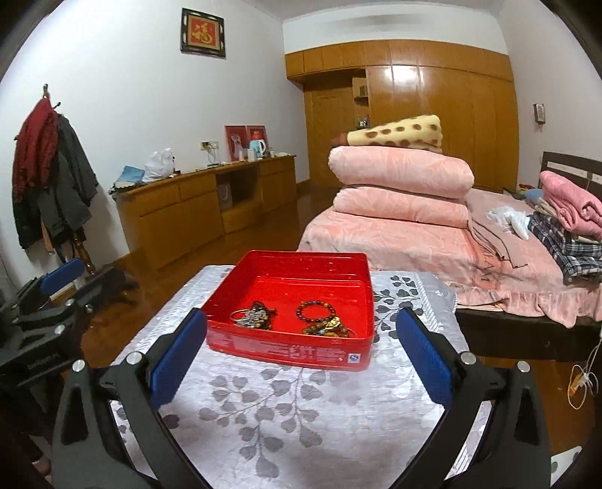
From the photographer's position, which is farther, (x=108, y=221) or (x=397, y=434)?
(x=108, y=221)

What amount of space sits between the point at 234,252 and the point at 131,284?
2.844 feet

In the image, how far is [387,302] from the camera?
0.40 meters

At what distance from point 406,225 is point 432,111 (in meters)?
2.66

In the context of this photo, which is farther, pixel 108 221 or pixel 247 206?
pixel 247 206

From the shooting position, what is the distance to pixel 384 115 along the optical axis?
2.73 m

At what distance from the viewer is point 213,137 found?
7.228 feet

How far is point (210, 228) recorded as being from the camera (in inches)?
73.36

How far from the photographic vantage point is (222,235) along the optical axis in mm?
2020

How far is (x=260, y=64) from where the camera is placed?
2.51 meters

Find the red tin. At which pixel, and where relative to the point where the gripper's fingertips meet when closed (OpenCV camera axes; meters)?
(290, 348), offset (-0.016, 0.093, 0.145)

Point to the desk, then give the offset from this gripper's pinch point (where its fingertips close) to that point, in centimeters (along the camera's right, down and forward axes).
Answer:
(286,421), offset (-1.9, 16.7, 8.2)

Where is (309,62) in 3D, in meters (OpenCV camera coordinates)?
(0.120, -2.916, 2.806)

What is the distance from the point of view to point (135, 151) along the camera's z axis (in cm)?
146.2

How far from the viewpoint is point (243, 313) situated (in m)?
0.40

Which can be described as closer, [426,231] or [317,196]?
[426,231]

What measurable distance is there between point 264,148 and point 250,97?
926mm

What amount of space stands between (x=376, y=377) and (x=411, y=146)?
3.036 feet

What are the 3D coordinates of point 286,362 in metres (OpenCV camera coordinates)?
(-0.021, 0.157, 0.287)

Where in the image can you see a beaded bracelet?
(316, 311)
